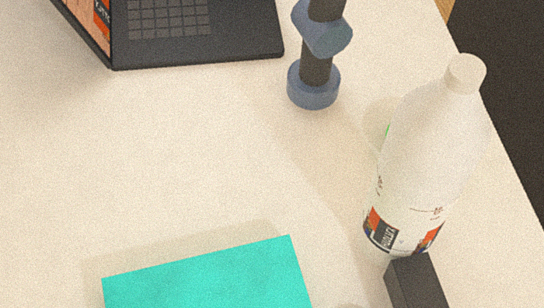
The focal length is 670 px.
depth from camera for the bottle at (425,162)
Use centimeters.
Roughly 57.3 cm.

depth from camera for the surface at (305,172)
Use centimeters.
Roughly 83.1 cm.

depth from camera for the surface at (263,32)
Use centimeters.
Roughly 93.5 cm.

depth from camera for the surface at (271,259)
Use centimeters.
Roughly 73.8 cm.

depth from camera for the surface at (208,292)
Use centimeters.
Roughly 71.6 cm.

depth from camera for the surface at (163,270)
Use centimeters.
Roughly 72.7 cm.

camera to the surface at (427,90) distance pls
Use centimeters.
56.1 cm, roughly.

